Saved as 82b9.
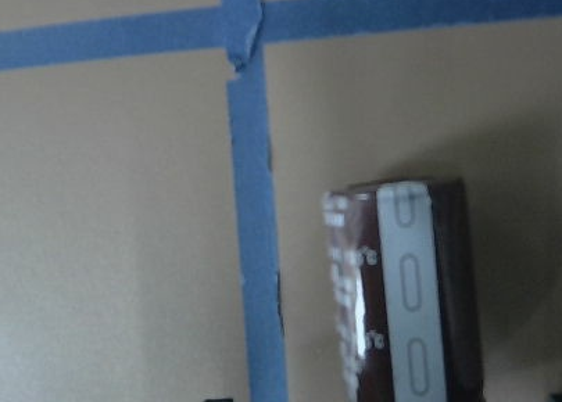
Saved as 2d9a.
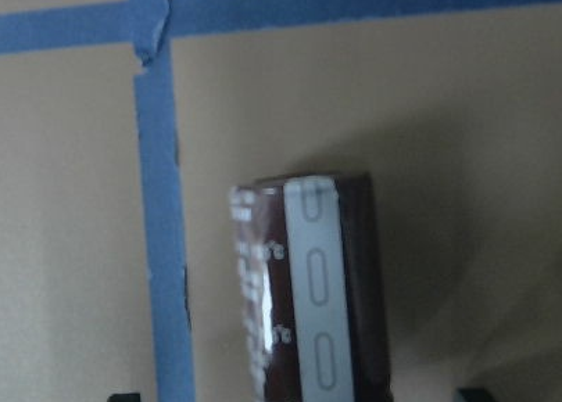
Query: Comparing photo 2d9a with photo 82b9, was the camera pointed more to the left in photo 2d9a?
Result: No
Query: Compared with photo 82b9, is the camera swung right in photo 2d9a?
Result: Yes
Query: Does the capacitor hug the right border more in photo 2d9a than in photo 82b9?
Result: No
